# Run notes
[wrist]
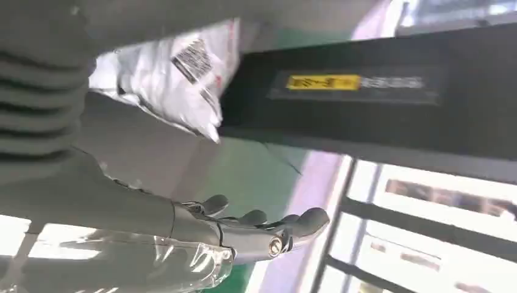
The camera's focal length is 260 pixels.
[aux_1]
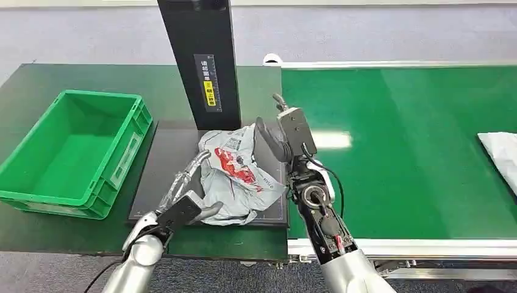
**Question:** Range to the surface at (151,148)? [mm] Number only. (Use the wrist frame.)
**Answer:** 331

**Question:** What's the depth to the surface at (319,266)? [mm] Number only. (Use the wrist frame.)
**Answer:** 2173

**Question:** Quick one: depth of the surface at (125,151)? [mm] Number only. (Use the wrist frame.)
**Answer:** 306

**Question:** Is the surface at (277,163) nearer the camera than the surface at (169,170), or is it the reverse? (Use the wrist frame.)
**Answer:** surface at (169,170)

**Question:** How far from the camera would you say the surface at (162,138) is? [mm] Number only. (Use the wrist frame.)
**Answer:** 342

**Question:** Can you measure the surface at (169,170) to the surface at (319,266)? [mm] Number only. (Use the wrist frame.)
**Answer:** 2142

